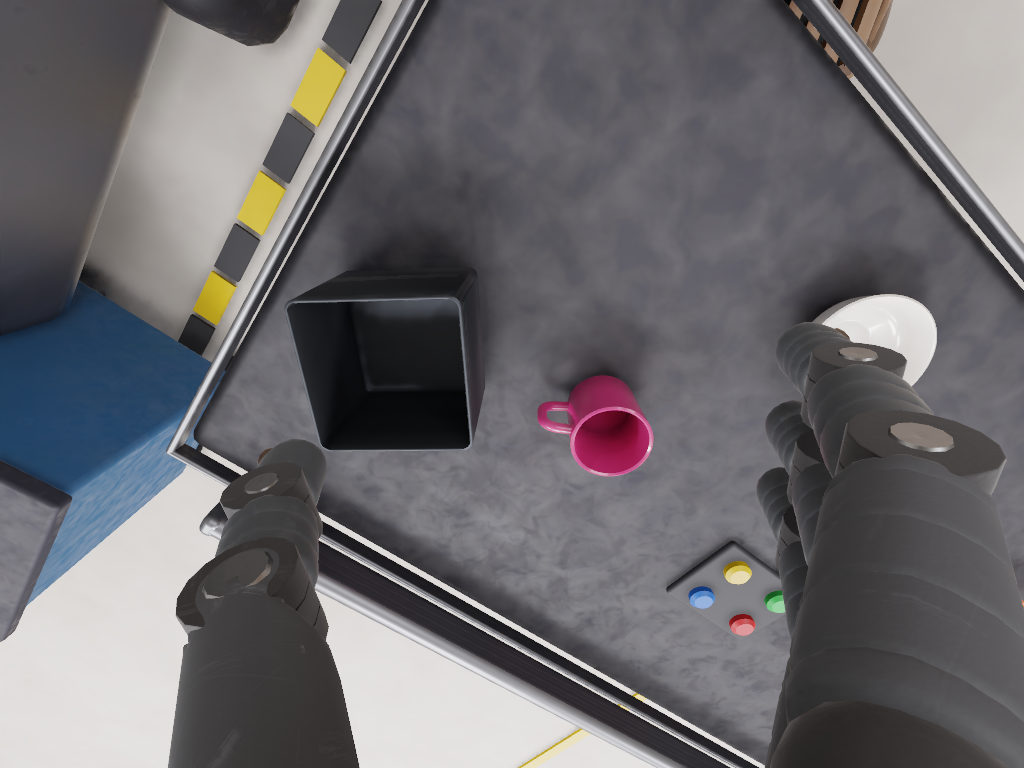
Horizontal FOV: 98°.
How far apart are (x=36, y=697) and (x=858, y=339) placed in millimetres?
4024

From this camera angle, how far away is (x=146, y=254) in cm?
139.1

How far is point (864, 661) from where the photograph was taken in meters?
0.04

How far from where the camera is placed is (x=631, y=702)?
77.0cm

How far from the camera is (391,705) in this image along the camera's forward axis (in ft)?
7.76

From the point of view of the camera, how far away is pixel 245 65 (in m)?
1.17

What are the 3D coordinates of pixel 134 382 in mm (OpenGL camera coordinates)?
(-1013, 4, -1193)

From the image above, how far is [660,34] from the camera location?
38.8 centimetres

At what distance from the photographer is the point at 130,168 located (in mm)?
1287

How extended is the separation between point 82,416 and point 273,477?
132.6cm

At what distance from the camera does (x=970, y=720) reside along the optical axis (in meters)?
0.03

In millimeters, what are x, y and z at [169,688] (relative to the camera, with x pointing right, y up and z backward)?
(-1832, -1629, -2378)

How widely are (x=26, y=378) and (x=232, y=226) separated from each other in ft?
2.06

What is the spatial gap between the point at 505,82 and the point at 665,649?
82.5 centimetres

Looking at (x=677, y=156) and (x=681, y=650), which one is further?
(x=681, y=650)

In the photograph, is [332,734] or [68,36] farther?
[68,36]

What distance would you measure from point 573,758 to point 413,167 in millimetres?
3152

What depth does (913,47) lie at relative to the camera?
1.10m

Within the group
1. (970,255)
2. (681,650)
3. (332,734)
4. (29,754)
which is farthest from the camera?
(29,754)

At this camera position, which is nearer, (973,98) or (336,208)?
(336,208)

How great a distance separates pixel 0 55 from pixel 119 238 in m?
0.78

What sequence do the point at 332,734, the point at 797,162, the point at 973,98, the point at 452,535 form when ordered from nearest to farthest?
the point at 332,734
the point at 797,162
the point at 452,535
the point at 973,98

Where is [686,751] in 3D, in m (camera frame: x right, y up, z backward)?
(0.299, -0.629, -0.761)
